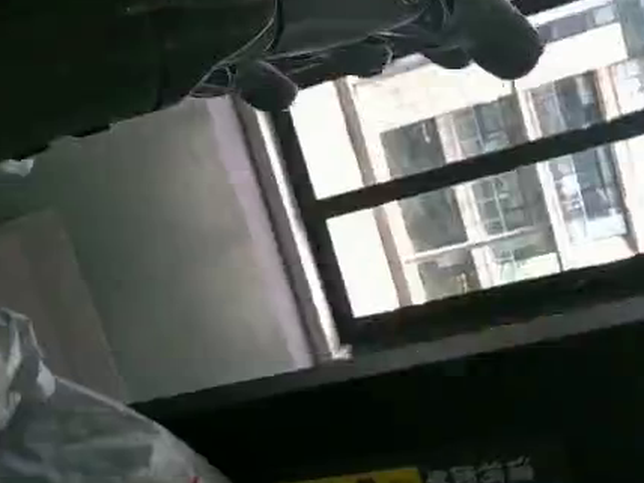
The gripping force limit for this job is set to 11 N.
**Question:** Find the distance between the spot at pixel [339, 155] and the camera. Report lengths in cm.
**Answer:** approximately 285 centimeters

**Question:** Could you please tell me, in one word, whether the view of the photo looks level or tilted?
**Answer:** Tilted

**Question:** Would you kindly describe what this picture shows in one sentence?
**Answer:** It shows a slanted view of a dark-framed window with a pale building outside, a plain wall beside it, dark gripper-like parts along the top and some crinkled, pale plastic-like material at the lower left.

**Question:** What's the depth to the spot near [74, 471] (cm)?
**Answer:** approximately 39 centimeters

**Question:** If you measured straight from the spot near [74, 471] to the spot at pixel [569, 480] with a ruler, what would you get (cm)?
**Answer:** approximately 29 centimeters

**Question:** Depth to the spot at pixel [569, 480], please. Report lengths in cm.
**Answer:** approximately 36 centimeters

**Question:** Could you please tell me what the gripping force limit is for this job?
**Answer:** It is 11 N.

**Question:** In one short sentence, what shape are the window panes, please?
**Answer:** The window panes are rectangular.

